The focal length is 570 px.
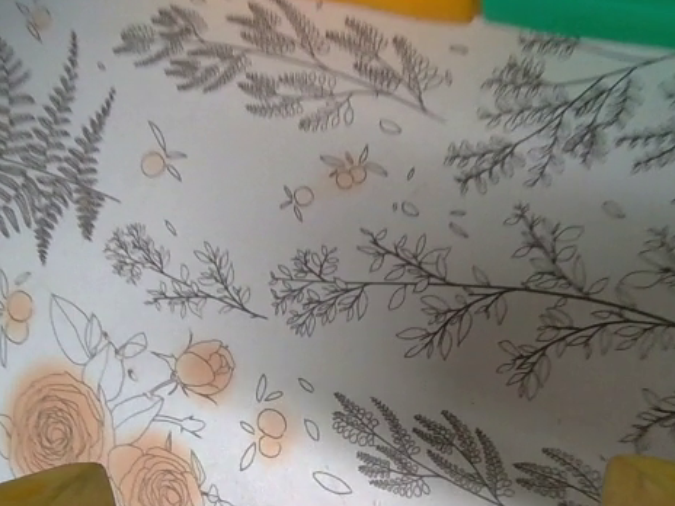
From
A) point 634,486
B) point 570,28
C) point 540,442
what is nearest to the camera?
point 634,486

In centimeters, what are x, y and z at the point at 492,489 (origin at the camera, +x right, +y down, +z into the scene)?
(3.8, 5.9, 13.8)

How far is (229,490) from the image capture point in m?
0.159

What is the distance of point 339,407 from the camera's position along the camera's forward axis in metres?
0.152

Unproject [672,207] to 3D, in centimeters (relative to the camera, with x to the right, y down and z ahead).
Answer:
(8.0, -1.1, 13.2)

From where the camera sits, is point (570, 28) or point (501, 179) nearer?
point (570, 28)

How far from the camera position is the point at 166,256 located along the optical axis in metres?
0.174

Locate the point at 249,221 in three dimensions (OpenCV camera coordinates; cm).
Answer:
(-2.6, -0.9, 16.7)

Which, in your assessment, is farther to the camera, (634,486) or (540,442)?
(540,442)

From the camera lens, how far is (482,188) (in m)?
0.147

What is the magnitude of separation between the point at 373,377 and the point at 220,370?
4.6 centimetres

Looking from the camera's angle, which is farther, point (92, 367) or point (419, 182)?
point (92, 367)

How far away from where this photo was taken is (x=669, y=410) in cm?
12.8

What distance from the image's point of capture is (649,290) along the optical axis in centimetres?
13.2

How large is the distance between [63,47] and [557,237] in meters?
0.172

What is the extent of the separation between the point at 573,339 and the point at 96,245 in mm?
144

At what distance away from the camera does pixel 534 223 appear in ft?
0.465

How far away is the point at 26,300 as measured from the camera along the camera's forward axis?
0.620 ft

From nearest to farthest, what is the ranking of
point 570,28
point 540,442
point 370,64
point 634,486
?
point 634,486 → point 570,28 → point 540,442 → point 370,64

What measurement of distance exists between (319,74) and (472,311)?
0.262 feet

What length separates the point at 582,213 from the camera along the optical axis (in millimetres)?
139

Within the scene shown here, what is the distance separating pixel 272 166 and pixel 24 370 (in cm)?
10.7

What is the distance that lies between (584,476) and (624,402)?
0.020 m
